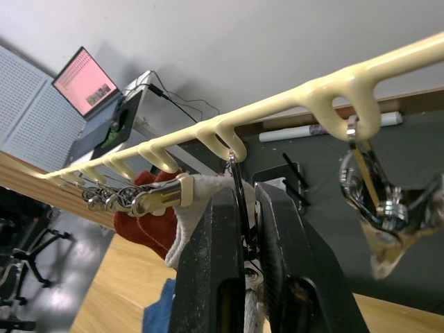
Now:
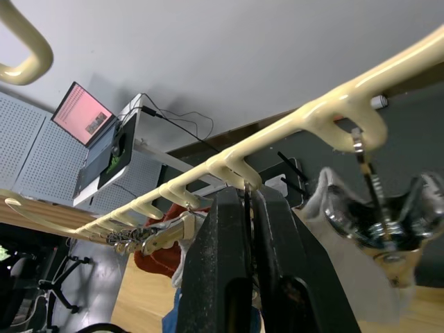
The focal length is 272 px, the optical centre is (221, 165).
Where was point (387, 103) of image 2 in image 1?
[402, 121]
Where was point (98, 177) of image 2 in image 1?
[91, 151]
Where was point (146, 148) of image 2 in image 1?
[147, 128]
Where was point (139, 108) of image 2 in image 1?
[146, 85]
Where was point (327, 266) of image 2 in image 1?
on the gripper
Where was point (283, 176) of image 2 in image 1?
[284, 179]
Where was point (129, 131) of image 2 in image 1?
[132, 107]
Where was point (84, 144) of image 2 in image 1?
[83, 115]
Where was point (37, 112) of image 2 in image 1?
[38, 74]
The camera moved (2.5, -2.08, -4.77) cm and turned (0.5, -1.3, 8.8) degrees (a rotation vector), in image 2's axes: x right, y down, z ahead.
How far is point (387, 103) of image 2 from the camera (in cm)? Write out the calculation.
In image 1: (402, 121)
Lens distortion: small
Without the rotation = (402, 121) rotated by (-0.5, 1.3, -8.8) degrees = (402, 95)
Disparity in x = 402 - 387 = 15 px
Pixels from centre = 402 - 221 = 181 px
Depth = (focal length × move right - pixels from centre × move ahead) / disparity = (272 × 2.5 - 181 × (-4.77)) / 15 = (680 - (-863.37)) / 15 = 1543.37 / 15 = 102.9 cm
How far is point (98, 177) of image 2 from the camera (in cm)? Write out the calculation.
In image 1: (91, 151)
Lens distortion: small
Without the rotation = (91, 151) rotated by (-0.5, 1.3, -8.8) degrees = (98, 173)
Disparity in y = 173 - 177 = -4 px, too small to triangulate
Estimated depth ≈ 114.7 cm
